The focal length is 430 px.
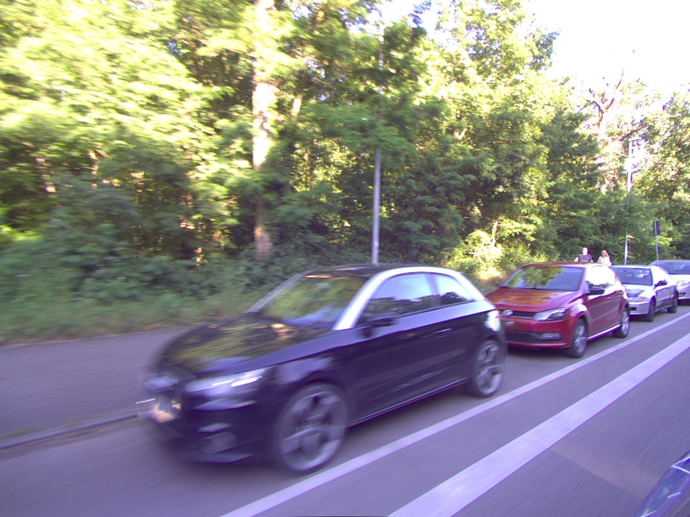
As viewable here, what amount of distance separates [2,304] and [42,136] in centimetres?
326

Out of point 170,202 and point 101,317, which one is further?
point 170,202

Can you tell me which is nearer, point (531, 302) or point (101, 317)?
point (531, 302)

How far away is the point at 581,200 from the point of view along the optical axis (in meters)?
25.5

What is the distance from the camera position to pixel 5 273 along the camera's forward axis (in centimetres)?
741

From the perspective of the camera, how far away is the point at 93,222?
28.4 ft

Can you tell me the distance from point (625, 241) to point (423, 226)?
2142 cm

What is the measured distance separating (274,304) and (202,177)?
25.1 ft

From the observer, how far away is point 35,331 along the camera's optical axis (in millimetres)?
6376

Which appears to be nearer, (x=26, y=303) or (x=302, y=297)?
(x=302, y=297)

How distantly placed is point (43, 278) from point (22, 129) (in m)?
2.95

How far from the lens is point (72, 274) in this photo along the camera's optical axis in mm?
7694

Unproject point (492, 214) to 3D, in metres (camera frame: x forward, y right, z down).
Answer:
(20.99, 7.24, -2.06)

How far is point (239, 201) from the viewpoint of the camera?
436 inches

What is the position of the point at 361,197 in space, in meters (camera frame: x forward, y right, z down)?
(14.98, 0.57, -2.08)

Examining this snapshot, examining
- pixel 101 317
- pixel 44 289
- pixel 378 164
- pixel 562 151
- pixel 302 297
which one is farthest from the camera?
pixel 562 151

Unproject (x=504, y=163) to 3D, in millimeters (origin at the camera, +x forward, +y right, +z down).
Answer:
(15164, 5644, -3249)

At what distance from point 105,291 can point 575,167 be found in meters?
25.3

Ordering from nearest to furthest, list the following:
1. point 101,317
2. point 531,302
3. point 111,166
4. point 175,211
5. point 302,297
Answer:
point 302,297 < point 531,302 < point 101,317 < point 111,166 < point 175,211

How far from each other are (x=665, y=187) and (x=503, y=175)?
40.7 m

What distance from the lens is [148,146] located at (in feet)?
29.1

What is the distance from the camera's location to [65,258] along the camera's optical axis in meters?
7.59

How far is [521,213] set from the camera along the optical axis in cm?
2347
